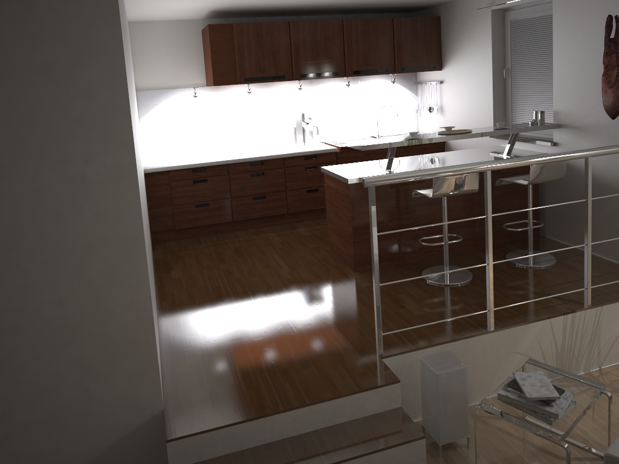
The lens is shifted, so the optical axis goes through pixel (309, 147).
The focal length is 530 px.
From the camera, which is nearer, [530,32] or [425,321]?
[425,321]

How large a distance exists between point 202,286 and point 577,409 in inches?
109

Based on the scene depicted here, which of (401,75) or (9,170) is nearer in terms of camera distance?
(9,170)

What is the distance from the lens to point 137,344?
103 inches

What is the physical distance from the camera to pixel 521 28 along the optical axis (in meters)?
5.16

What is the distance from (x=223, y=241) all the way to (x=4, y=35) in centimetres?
350

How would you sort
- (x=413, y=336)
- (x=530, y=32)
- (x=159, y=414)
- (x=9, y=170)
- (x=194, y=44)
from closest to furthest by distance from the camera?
(x=9, y=170), (x=159, y=414), (x=413, y=336), (x=530, y=32), (x=194, y=44)

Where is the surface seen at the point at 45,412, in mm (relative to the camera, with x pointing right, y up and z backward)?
(-1253, -1262, -2514)

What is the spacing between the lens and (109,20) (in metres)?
2.41

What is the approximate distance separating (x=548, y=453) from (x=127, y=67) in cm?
309

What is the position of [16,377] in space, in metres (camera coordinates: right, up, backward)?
(-1.36, -1.07, -2.46)

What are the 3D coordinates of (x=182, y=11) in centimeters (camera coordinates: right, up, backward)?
(-126, 136, -528)

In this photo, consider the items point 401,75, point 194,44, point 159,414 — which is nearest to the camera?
point 159,414

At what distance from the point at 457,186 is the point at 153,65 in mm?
3706

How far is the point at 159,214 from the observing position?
18.1ft

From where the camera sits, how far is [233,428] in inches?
100

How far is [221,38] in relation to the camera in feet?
18.1

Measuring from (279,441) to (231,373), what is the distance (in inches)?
19.8

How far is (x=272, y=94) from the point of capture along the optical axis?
20.9 ft

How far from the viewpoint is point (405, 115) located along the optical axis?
6929 millimetres

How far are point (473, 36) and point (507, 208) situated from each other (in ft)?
6.42

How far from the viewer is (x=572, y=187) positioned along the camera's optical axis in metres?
4.56

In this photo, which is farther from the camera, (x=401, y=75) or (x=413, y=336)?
(x=401, y=75)
